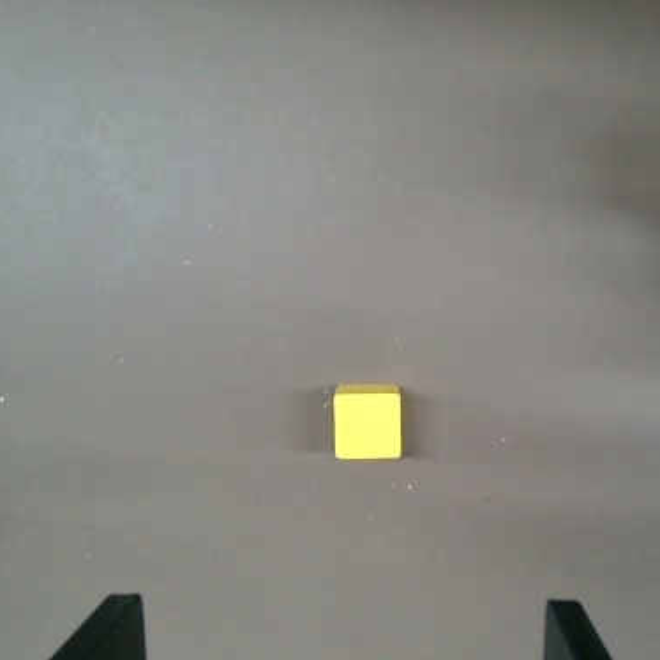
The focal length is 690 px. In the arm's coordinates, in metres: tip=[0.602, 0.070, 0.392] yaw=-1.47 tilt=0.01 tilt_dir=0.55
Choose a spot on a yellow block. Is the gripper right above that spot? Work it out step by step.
Yellow block: pixel (366, 410)
Going straight down, the gripper lands at: (380, 399)
Offset right in the picture ~ -0.010 m
Offset up in the picture ~ -0.008 m
Picture right, in the arm's axes = (cos(yaw), sin(yaw)) = (cos(-1.47), sin(-1.47)) = (0.101, -0.995)
Picture up, in the arm's axes = (-sin(yaw), cos(yaw)) = (0.995, 0.101)
Move = offset right * picture right + offset up * picture up = -0.010 * (0.101, -0.995) + (-0.008) * (0.995, 0.101) = (-0.009, 0.009) m
Target = tip + move = (0.602, 0.070) + (-0.009, 0.009) = (0.593, 0.079) m
Length of the move = sqrt((-0.009)**2 + 0.009**2) = 0.013 m
Lined up (within 0.02 m)? 0.013 < 0.02, so yes
